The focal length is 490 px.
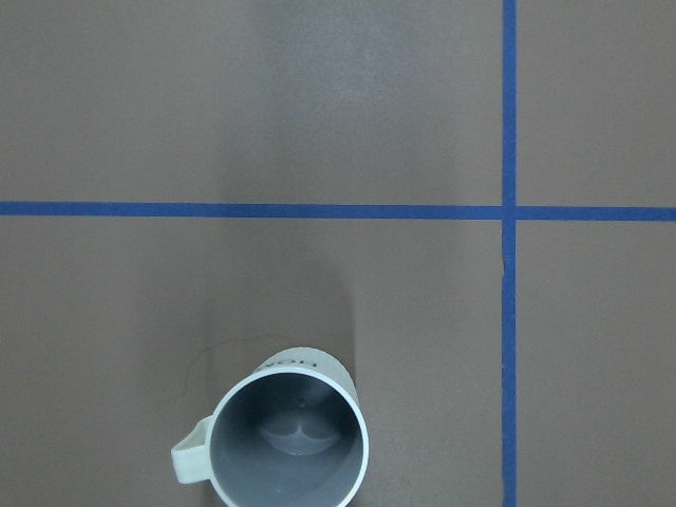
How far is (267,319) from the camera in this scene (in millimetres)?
353

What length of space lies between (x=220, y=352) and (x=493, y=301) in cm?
20.0

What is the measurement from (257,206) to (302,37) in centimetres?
13.1

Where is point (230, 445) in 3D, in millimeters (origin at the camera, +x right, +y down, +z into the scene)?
(-64, 114, 288)

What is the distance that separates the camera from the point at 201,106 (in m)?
0.361

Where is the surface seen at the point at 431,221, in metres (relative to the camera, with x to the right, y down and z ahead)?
(0.067, -0.022, 0.355)

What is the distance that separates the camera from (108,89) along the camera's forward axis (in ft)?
1.187

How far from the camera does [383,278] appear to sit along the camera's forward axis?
0.353 m

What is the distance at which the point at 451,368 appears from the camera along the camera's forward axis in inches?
13.77

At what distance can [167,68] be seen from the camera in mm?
362

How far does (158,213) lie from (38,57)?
150 millimetres

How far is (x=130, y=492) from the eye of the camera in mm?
346

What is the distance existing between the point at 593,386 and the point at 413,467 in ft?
0.461

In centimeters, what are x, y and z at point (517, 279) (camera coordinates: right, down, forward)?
(12.8, 2.0, 35.3)

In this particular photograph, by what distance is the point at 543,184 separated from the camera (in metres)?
0.356

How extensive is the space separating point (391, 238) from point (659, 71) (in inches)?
9.24

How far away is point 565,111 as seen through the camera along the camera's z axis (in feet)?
1.177

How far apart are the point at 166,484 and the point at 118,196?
20.9cm
